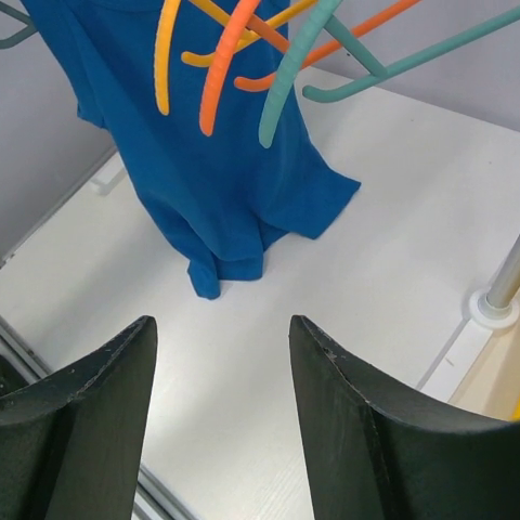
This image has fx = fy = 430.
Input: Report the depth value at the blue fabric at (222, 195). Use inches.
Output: 21.4 inches
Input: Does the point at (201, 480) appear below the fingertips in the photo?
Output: yes
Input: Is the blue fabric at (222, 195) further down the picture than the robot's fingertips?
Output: no
